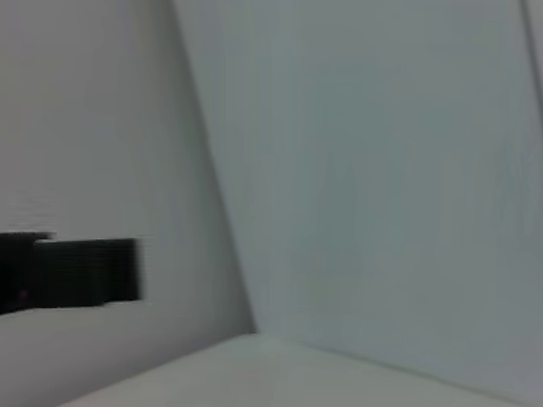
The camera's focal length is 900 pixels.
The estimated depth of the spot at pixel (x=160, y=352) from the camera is 80.4 cm.
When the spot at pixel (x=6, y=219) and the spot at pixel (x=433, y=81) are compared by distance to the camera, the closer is the spot at pixel (x=433, y=81).
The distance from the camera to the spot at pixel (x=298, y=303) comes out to 73.5 cm.
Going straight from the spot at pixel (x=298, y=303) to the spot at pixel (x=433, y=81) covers 26.1 cm.
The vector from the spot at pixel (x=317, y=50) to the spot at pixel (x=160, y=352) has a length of 32.4 cm.
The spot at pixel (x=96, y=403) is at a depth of 74.5 cm.
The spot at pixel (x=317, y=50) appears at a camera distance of 62.6 cm.
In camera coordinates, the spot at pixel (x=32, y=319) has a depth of 74.8 cm.
